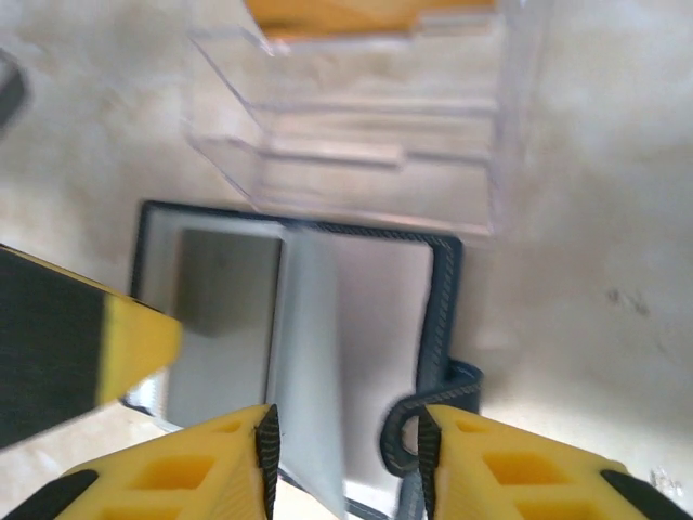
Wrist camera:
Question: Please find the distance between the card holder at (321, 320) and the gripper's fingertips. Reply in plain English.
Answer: Distance from the claw tips to the card holder at (321, 320) is estimated at 70 mm.

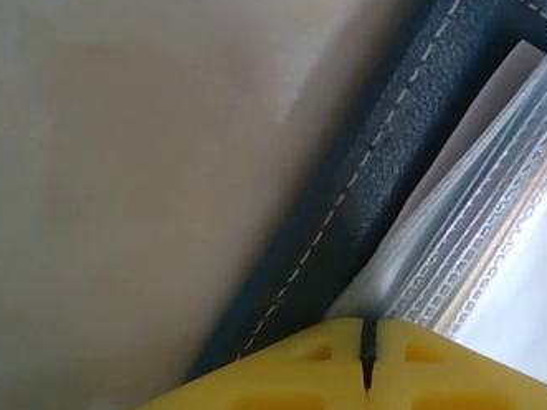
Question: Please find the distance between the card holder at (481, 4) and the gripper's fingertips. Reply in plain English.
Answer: Distance from the claw tips to the card holder at (481, 4) is estimated at 52 mm.

